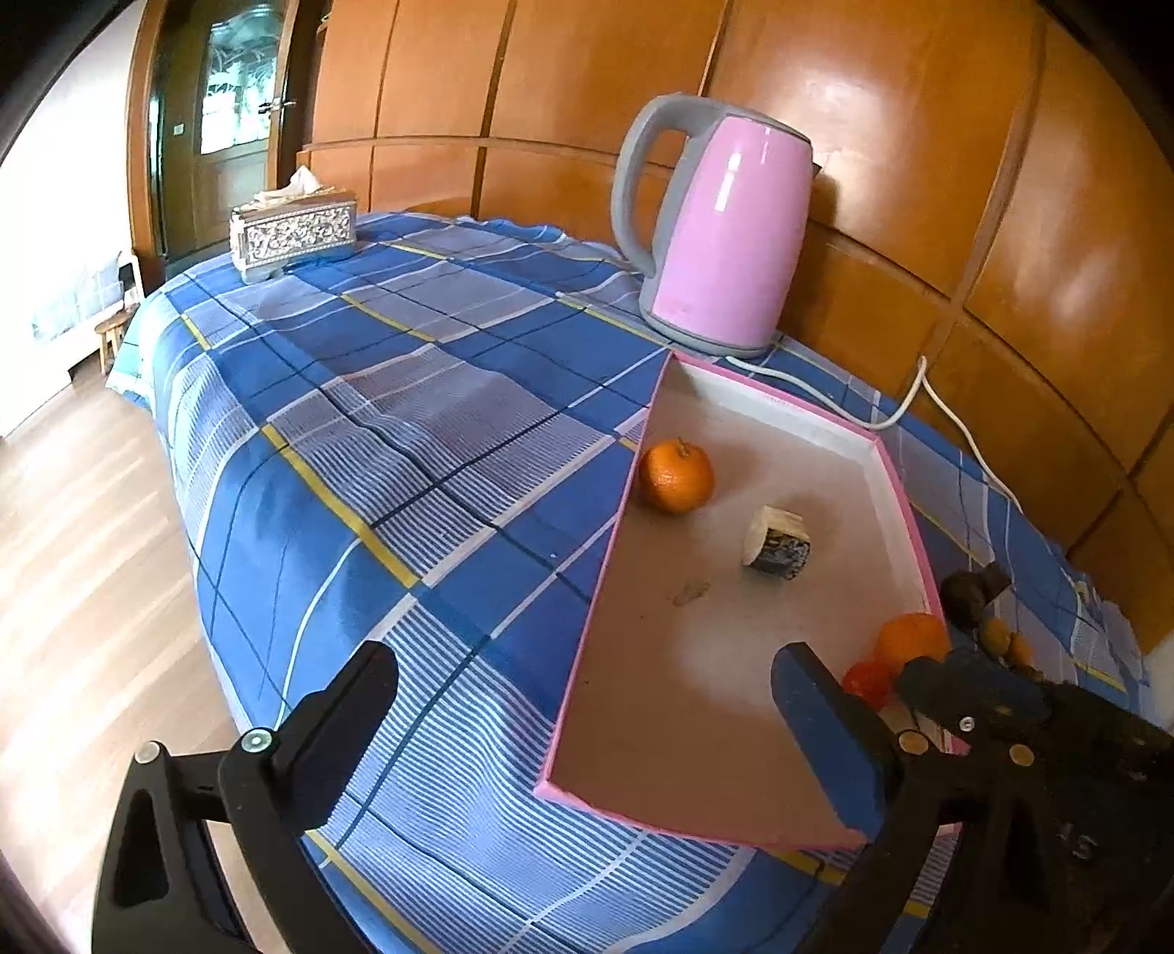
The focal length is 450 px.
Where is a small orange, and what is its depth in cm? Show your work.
Pixel: (676, 475)
Endpoints: (637, 477), (715, 477)
Span in the image = 715 - 637 = 78 px
Real span: about 3.9 cm
Distance = focal length * real span / span in the image = 450 * 3.9 / 78 = 22.5 cm
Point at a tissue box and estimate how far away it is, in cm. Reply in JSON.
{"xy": [294, 232], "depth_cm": 39.1}
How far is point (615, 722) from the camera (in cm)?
15.4
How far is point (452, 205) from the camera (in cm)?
68.1
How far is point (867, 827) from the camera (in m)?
0.052
